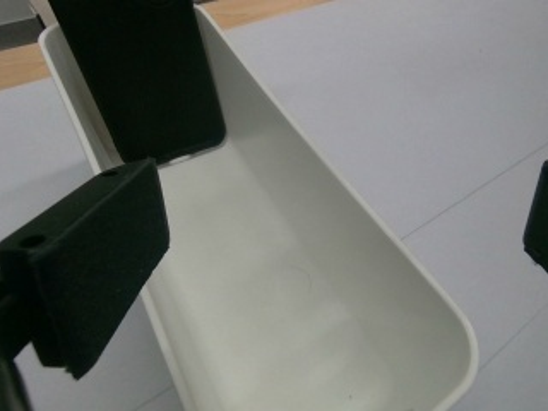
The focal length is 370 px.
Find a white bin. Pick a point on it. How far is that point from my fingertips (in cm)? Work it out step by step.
Where the fingertips would meet: pixel (338, 189), depth ≈ 10.8 cm
White bin: pixel (307, 322), depth ≈ 22.4 cm
Forward = object depth - fingertip depth = 22.4 - 10.8 = 11.6 cm
Right of the fingertips ≈ -1.4 cm
Down from the fingertips ≈ 7.5 cm
Total distance = √(forward² + right² + down²) = √(11.6² + (-1.4)² + 7.5²) = 13.9 cm
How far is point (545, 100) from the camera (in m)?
0.38
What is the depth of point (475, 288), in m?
0.25
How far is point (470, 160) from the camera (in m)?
0.32
